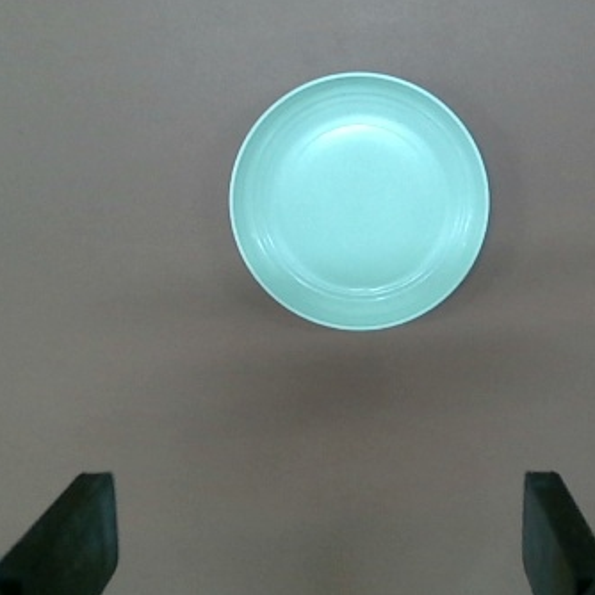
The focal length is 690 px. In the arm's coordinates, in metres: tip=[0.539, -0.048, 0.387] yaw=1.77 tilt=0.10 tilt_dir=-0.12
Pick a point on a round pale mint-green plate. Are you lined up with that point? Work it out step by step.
Round pale mint-green plate: pixel (357, 189)
Where the gripper would land: (367, 217)
Offset right in the picture ≈ -0.007 m
Offset up in the picture ≈ 0.022 m
Picture right, in the arm's axes = (cos(yaw), sin(yaw)) = (cos(1.77), sin(1.77)) = (-0.198, 0.980)
Picture up, in the arm's axes = (-sin(yaw), cos(yaw)) = (-0.980, -0.198)
Move = offset right × picture right + offset up × picture up = -0.007 × (-0.198, 0.980) + 0.022 × (-0.980, -0.198) = (-0.020, -0.011) m
Target = tip + move = (0.539, -0.048) + (-0.020, -0.011) = (0.519, -0.059) m
Length of the move = √((-0.020)² + (-0.011)²) = 0.023 m
Lined up (within 0.02 m)? 0.023 ≥ 0.02, so no
